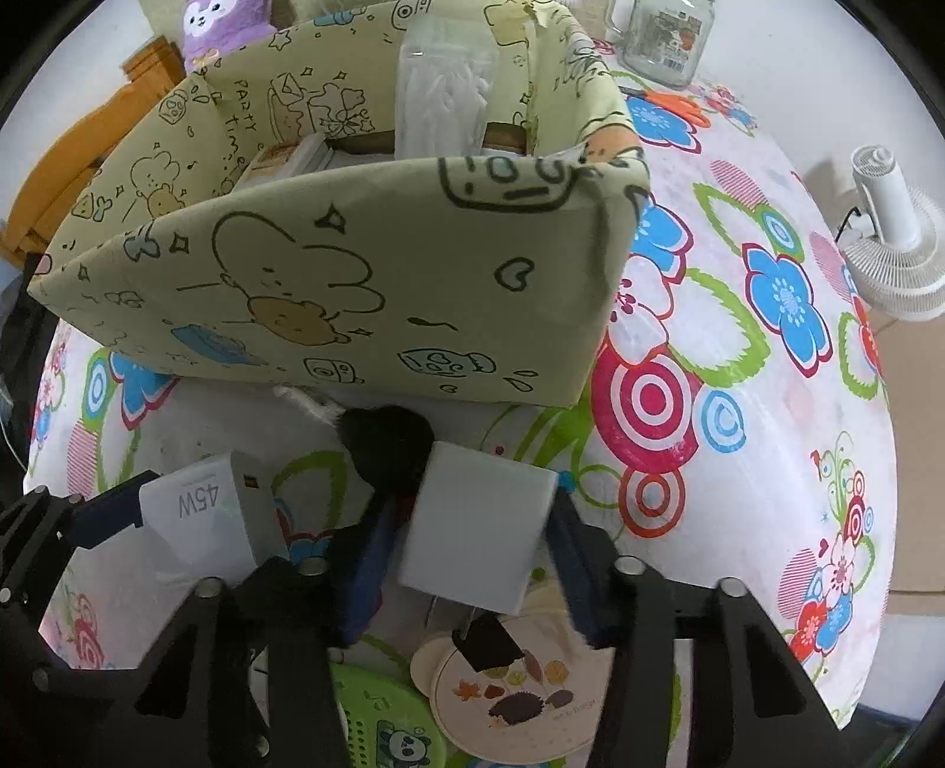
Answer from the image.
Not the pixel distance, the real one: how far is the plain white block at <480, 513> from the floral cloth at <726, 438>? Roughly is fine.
It comes to 11 centimetres.
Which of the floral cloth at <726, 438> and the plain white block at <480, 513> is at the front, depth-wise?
The plain white block is the nearer one.
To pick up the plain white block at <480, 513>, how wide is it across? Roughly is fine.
4 centimetres wide.
